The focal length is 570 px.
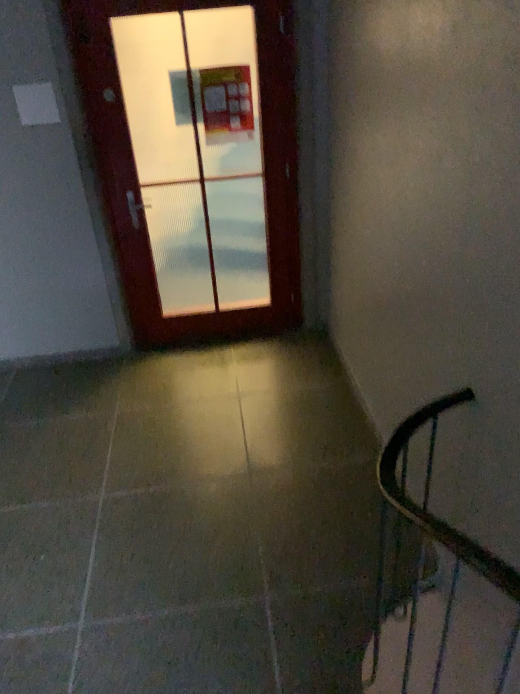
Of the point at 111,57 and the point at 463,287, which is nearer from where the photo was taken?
the point at 463,287

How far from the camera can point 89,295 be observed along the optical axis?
3.72m

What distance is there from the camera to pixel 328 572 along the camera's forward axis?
91.8 inches

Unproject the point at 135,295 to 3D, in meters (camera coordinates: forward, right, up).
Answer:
(3.79, -0.82, 0.29)

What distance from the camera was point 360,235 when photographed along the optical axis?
9.40 ft

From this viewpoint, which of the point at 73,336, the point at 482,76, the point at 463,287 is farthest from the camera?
the point at 73,336

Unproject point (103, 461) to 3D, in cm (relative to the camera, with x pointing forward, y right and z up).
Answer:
(300, -82, -63)

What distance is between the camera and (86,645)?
6.98ft

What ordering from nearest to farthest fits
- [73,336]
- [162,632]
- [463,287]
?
[463,287]
[162,632]
[73,336]

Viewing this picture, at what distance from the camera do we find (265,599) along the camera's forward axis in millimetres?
2244

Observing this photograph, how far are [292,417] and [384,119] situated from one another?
64.0 inches

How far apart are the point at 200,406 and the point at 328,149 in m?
1.65

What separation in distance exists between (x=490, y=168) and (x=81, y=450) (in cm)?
246

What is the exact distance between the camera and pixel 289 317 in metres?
4.00

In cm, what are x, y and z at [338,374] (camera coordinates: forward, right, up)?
(355, 49, -21)

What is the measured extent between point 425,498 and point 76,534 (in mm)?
1551

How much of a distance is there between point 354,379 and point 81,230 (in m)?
1.87

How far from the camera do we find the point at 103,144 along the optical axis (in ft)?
10.9

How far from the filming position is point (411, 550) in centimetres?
218

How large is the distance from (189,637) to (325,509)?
2.63 ft

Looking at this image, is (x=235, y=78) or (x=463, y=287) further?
(x=235, y=78)

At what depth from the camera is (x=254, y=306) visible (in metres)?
3.95

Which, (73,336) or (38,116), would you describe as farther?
(73,336)
